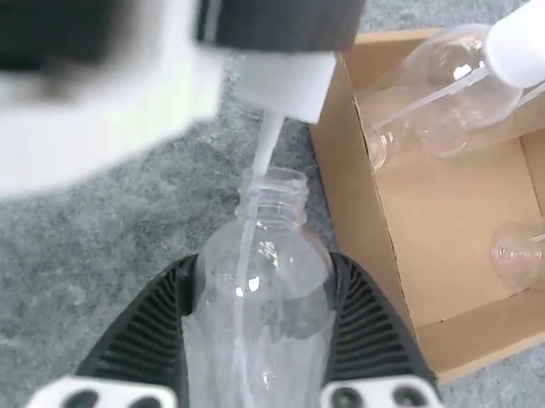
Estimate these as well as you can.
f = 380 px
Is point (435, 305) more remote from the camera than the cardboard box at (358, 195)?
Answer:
yes
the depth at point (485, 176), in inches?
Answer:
That's 9.7in.
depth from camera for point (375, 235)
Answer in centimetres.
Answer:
17.0cm, roughly.
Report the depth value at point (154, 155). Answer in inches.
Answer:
Close to 7.4in.
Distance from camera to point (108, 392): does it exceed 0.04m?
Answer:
yes
